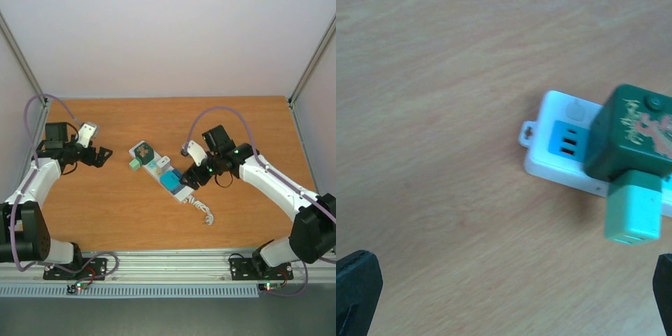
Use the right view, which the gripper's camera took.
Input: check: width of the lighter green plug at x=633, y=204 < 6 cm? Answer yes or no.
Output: Yes
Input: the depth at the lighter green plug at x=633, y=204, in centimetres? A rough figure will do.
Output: 20 cm
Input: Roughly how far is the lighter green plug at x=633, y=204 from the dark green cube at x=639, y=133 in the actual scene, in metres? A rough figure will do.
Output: 0.05 m
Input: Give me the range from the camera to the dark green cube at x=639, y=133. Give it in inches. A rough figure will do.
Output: 8 in
